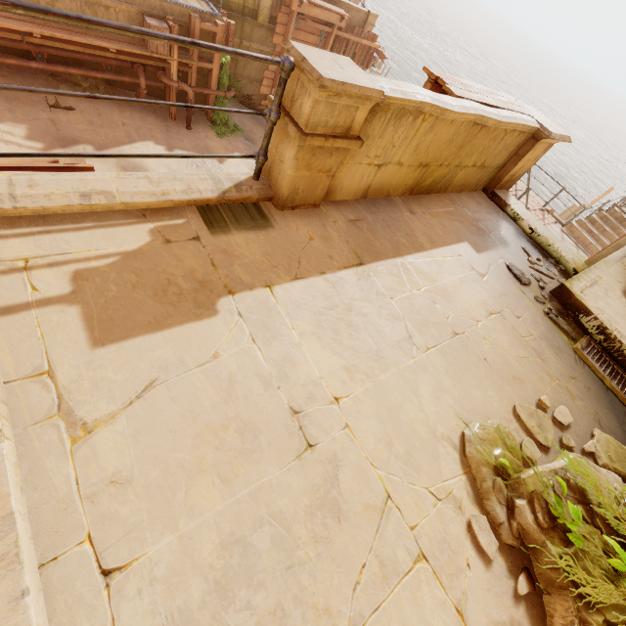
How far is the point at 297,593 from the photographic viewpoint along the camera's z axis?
146 centimetres

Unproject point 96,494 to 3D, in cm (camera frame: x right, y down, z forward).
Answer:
(-97, 81, 139)

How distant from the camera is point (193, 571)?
1371 mm

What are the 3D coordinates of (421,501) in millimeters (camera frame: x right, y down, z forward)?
(666, 1160, 1929)

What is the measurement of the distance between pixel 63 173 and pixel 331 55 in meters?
2.17

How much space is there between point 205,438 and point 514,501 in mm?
1995

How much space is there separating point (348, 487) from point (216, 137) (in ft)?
42.3

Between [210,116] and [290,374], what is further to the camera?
[210,116]

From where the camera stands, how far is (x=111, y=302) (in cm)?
190

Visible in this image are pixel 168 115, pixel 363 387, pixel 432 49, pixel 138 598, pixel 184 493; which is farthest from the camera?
pixel 432 49

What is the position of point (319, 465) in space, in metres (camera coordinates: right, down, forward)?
(0.04, 0.89, 1.82)

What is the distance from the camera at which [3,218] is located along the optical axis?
1945mm

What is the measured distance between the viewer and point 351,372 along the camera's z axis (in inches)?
89.5

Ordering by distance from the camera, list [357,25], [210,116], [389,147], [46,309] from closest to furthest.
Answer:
1. [46,309]
2. [389,147]
3. [210,116]
4. [357,25]

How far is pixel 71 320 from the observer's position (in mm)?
1763

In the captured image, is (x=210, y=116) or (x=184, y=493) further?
(x=210, y=116)

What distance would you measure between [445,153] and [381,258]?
1.81 meters

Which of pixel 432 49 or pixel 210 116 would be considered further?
pixel 432 49

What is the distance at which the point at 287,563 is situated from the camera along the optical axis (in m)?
1.51

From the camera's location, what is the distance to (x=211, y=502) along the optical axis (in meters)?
1.53

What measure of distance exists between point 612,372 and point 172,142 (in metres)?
12.2

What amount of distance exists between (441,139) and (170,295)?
3400mm

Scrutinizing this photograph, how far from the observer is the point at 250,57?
2.03 meters
